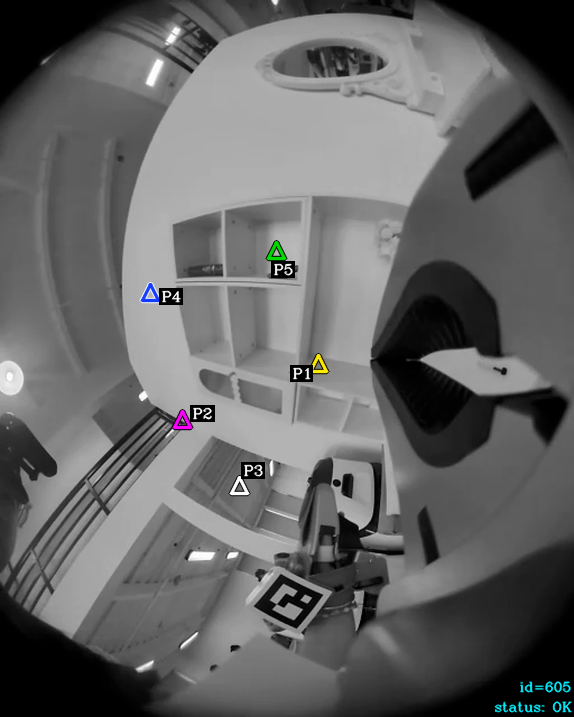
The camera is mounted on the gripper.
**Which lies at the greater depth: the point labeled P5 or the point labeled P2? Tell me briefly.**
The point labeled P2 is farther.

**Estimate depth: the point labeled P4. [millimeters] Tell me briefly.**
1090 millimeters or so.

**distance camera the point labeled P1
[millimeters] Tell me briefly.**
869 millimeters from the camera.

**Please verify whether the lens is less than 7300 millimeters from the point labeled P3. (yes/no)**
yes

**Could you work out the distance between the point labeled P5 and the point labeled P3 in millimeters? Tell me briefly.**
roughly 4429 millimeters

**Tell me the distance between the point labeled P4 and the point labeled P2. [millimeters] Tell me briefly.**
About 1751 millimeters, straight-line.

